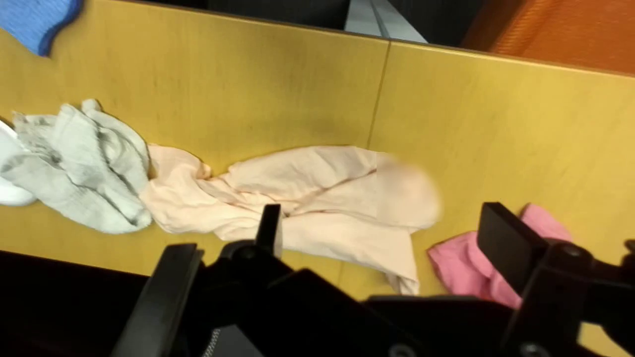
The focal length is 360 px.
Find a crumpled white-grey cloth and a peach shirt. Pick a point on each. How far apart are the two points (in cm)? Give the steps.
Crumpled white-grey cloth: at (82, 169), depth ≈ 49.1 cm
Peach shirt: at (323, 184), depth ≈ 50.1 cm
Difference across the image ≈ 32.6 cm
Depth difference = 50.1 - 49.1 = 1.0 cm
Distance = √(difference across the image² + depth difference²) = √(32.6² + 1.0²) = 32.6 cm
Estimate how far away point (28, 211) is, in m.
0.610
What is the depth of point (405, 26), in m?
0.549
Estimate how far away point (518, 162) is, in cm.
47.5
